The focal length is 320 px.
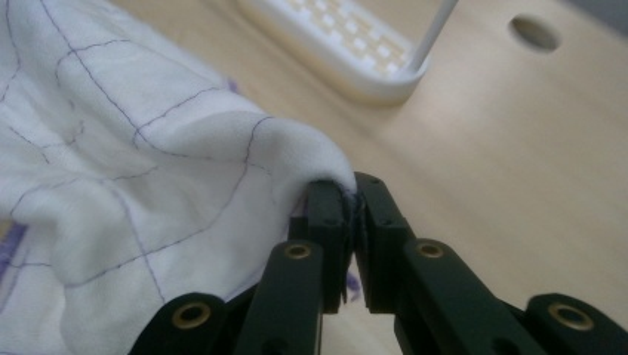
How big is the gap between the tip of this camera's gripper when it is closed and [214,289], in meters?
0.07

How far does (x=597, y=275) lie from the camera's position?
191mm

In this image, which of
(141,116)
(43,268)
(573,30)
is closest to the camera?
(43,268)

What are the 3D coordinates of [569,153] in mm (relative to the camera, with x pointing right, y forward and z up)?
(190, 235, 19)

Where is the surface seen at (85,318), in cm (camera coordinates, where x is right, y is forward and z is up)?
(-8.1, 11.4, -5.0)

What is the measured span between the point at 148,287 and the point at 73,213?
0.154ft

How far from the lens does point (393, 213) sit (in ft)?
0.27

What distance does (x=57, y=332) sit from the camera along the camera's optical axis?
4.54 inches

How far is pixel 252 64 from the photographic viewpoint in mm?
225

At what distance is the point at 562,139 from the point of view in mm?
240

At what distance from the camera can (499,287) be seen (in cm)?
17.8

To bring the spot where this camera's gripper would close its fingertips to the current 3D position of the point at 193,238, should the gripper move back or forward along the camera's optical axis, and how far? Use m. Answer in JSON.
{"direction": "forward", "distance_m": 0.033}

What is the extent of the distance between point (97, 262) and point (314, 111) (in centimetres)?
14.6

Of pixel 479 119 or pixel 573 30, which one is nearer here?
pixel 479 119

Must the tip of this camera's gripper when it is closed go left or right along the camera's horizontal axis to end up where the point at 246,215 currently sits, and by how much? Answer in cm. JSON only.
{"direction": "left", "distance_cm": 3.8}

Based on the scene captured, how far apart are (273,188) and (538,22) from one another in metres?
0.34

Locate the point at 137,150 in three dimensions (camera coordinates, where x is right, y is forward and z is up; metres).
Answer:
(-0.088, 0.161, 0.014)

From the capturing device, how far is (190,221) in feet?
0.49

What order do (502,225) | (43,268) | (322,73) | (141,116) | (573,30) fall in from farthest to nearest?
1. (573,30)
2. (322,73)
3. (502,225)
4. (141,116)
5. (43,268)

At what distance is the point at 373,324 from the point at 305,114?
0.13m

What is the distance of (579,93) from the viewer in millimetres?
270

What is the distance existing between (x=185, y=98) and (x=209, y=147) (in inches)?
1.51

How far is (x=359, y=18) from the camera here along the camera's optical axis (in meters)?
0.25

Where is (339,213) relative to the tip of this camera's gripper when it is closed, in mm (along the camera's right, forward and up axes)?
(-2, -31, -1)

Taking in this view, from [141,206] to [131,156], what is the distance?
0.03 metres

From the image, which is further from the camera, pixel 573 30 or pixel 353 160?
pixel 573 30

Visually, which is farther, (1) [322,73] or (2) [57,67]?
(1) [322,73]
